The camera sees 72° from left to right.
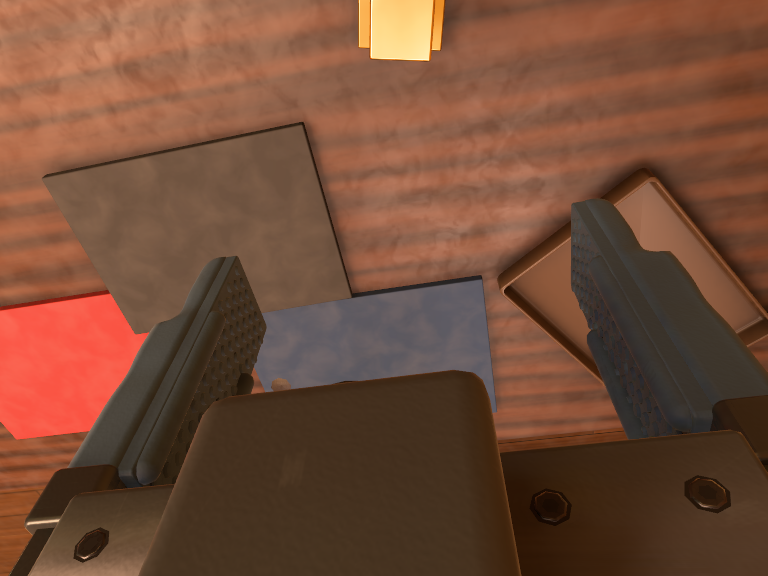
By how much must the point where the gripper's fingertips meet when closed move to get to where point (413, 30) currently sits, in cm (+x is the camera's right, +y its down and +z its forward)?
(1.4, -17.6, 21.7)

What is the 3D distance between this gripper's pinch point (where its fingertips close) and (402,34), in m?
0.280

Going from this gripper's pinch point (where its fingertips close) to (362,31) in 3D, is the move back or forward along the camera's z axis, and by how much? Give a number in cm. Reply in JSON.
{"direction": "forward", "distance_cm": 40.6}

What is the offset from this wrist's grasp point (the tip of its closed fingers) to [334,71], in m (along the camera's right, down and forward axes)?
(-0.063, -0.243, 0.454)

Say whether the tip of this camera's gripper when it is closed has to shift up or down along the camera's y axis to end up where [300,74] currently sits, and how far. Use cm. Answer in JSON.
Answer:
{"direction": "up", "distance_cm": 24.1}

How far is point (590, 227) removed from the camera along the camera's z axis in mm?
132

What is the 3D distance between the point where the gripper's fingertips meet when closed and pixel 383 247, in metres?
0.589

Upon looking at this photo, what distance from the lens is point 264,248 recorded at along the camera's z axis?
2.396ft

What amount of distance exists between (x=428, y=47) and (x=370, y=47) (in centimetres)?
4.2

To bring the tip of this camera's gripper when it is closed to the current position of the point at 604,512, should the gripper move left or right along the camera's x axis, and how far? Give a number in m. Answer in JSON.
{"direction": "right", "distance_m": 0.019}

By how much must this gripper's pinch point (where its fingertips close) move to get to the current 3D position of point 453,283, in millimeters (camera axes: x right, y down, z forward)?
(93, -1, 604)

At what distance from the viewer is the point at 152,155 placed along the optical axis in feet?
2.146

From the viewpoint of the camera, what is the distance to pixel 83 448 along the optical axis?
10.2cm

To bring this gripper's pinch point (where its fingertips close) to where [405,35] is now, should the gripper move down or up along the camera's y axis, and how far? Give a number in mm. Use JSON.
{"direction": "up", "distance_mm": 173}

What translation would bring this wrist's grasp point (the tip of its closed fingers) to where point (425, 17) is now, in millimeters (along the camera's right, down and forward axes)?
(22, -182, 212)

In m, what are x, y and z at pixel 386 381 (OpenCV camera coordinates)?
(0.000, 0.010, 0.056)

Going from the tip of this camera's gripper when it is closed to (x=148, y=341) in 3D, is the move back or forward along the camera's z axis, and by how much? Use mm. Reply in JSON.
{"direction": "back", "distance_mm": 31}

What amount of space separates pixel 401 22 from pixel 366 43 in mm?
215

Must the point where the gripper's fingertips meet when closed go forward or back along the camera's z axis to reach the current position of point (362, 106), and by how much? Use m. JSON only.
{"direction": "forward", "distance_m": 0.476}
